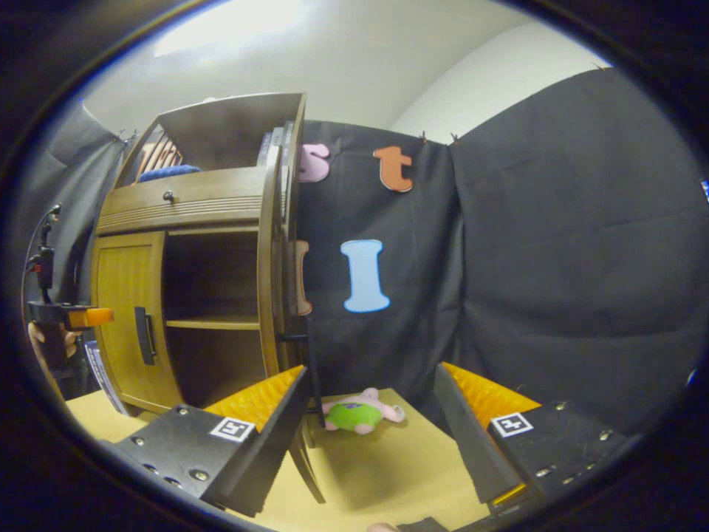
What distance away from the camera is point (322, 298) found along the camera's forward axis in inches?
33.46

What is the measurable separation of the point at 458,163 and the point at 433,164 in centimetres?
13.8

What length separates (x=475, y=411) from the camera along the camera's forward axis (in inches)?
3.06

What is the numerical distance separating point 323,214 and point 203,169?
61.1 centimetres

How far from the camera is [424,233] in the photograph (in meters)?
0.98

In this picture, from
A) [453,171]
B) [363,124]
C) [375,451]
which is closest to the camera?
[375,451]

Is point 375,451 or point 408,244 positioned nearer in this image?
point 375,451

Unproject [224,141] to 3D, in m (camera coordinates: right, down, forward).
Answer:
(-0.568, -0.602, 0.764)

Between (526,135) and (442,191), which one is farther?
(442,191)

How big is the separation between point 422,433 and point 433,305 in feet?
2.00

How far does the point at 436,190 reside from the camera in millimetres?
1043

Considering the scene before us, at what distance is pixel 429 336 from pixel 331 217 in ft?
2.30

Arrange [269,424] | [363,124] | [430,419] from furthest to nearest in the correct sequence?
[363,124] > [430,419] > [269,424]

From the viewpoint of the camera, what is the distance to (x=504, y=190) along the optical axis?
0.79 m

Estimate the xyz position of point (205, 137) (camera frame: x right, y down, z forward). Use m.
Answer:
(-0.640, -0.612, 0.708)

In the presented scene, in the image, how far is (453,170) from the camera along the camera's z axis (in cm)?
108.6

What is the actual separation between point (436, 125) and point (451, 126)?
0.761ft

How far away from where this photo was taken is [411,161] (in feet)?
3.50

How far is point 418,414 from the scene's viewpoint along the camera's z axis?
1.889ft

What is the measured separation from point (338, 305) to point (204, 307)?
50.3 centimetres

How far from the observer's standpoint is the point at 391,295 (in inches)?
35.54

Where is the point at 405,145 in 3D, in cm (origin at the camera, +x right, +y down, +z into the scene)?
(26.1, -73.1, 108.2)

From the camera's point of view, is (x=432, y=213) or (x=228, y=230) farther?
(x=432, y=213)
